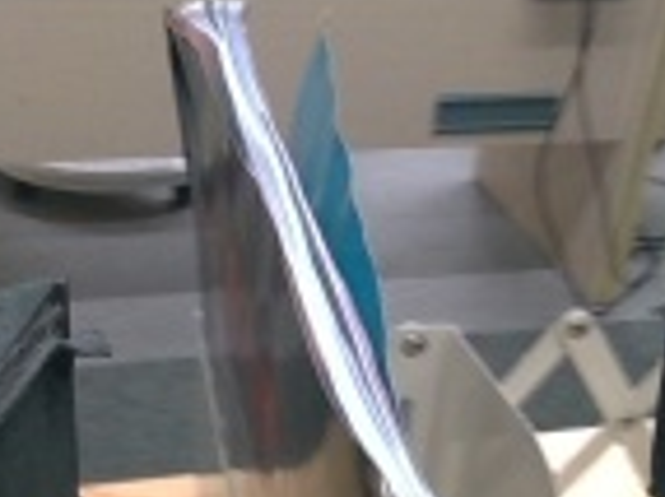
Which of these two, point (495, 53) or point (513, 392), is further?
point (495, 53)

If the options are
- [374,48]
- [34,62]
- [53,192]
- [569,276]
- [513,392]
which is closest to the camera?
[513,392]

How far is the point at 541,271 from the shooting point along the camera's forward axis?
204.0 cm

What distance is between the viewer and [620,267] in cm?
194.7

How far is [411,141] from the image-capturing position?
1.688m

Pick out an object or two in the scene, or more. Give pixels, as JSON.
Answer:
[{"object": "blue-covered book", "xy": [332, 178]}]

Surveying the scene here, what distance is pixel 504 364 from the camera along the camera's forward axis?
1.745 meters

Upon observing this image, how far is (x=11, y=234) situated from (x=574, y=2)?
114.8cm

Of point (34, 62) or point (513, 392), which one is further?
point (34, 62)

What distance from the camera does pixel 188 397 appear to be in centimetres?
158.0

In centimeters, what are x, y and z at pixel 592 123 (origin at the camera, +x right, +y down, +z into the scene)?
(44.1, -21.2, 176.6)

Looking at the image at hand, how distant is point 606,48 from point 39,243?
111.2 cm

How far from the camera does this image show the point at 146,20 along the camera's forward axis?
4.806ft

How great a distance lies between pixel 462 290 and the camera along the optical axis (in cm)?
195.3

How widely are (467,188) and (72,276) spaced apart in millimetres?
942

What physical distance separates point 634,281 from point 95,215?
1.104 meters

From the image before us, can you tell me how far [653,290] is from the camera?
79.54 inches

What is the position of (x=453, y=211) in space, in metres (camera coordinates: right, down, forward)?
(0.260, -0.079, 2.234)
